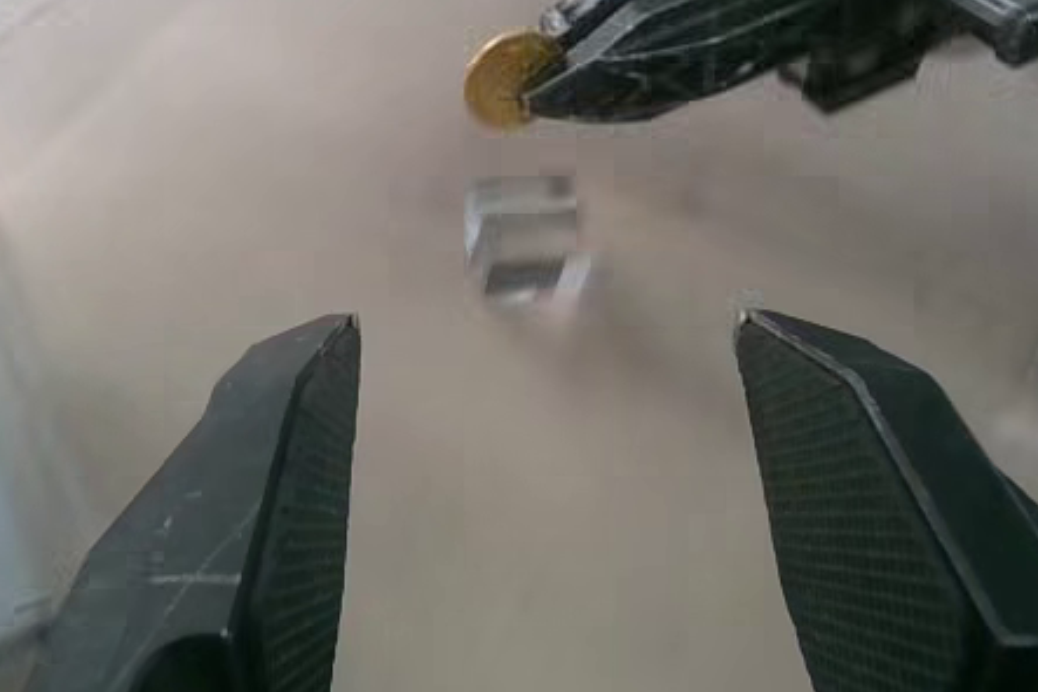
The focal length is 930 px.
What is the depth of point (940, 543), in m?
0.062
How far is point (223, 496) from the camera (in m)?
0.066
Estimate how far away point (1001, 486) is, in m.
0.066
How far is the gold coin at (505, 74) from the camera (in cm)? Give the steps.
Real size ≈ 1.6 cm
Edge pixels: (471, 57), (528, 86)
Size in pixels = √((528 − 471)² + (86 − 57)²) = 64 px
Depth = focal length × real size / size in pixels = 930 × 1.6 / 64 = 23.2 cm
